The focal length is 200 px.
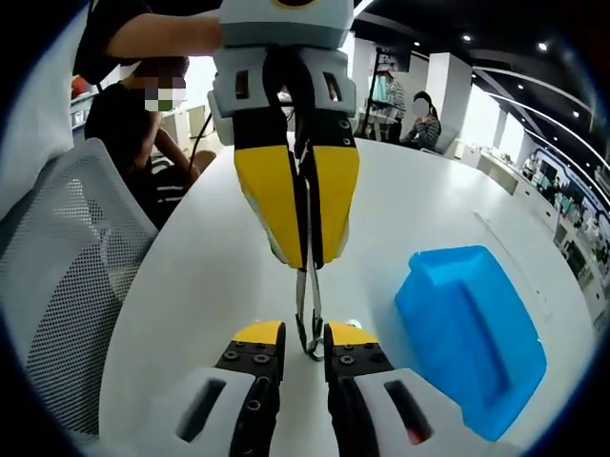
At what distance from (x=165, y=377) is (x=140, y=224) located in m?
0.18

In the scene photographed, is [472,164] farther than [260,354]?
Yes

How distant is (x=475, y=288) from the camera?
0.524 ft

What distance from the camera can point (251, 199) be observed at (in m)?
0.07

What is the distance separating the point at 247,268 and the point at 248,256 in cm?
1.5

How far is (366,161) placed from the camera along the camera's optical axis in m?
0.45

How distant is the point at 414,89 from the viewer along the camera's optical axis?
3053 mm

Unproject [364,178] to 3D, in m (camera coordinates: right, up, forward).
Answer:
(0.113, 0.104, 0.367)

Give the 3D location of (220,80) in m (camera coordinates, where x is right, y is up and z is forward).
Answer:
(-0.042, 0.075, 0.071)

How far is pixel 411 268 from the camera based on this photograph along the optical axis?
13.6 centimetres

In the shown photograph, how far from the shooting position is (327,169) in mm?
74

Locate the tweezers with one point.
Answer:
(308, 299)

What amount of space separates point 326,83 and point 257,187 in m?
0.07

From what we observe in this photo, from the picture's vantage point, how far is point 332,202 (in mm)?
74

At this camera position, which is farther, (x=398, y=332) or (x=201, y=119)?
(x=201, y=119)

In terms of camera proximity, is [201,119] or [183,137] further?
[201,119]

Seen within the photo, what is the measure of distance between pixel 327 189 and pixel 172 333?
0.516 ft

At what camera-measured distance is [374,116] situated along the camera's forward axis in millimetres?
1786
